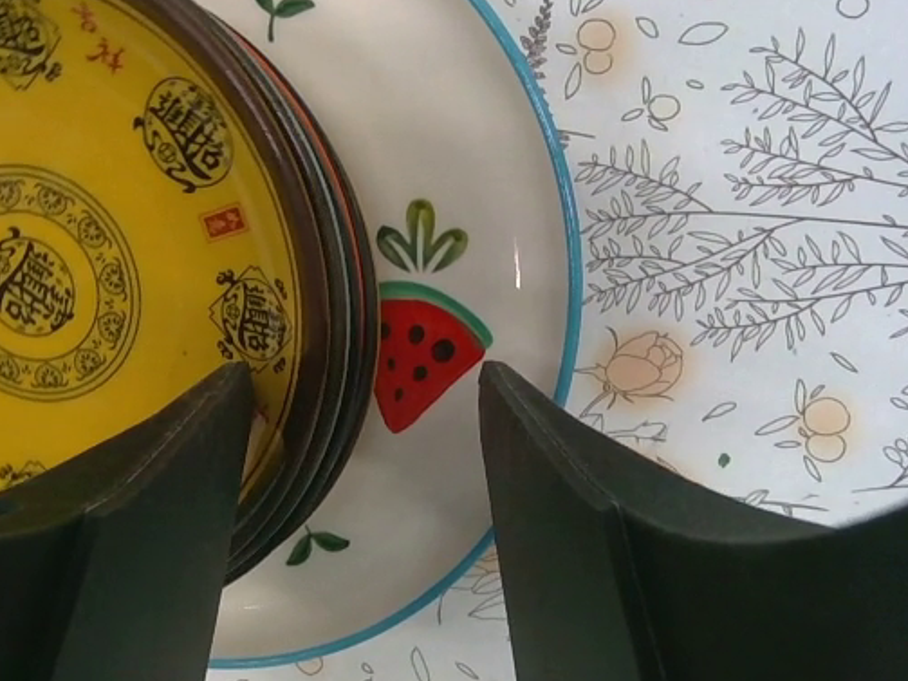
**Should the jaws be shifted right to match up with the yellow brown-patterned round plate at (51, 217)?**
No

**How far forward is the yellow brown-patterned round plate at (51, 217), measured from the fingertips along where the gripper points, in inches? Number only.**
1.2

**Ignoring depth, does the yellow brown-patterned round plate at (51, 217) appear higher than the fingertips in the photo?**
Yes

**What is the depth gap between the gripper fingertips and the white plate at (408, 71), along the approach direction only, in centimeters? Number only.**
6.2

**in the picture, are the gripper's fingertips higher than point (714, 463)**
Yes

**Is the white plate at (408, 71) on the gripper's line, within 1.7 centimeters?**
No

